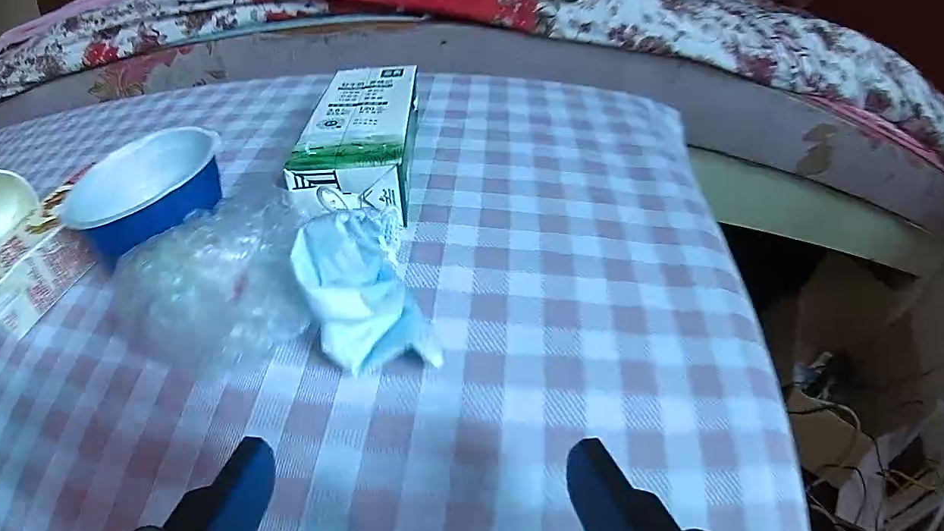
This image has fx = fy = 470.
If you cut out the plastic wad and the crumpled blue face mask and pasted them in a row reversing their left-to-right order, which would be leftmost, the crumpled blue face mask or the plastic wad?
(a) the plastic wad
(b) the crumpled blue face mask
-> (b)
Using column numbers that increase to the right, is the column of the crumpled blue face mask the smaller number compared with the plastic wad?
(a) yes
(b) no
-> (b)
